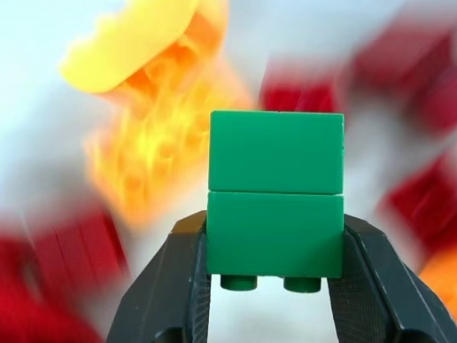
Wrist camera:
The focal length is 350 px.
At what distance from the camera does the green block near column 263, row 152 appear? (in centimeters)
8.6 cm
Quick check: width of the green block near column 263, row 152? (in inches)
0.8 in
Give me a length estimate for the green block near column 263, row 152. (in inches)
1.3 in
